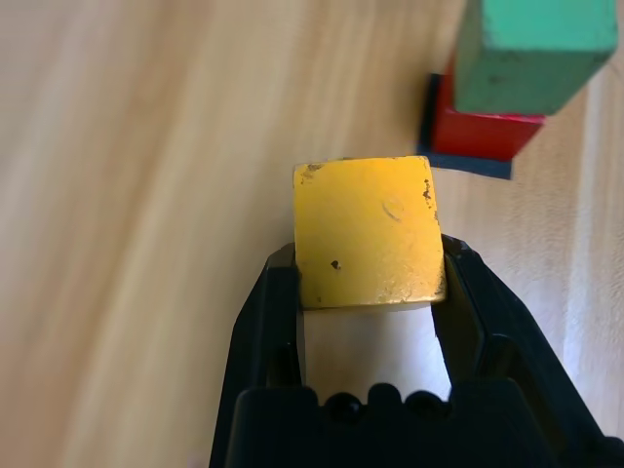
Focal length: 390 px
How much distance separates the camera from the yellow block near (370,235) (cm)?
Approx. 10.8 cm
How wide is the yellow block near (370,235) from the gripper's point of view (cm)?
Approx. 4.1 cm
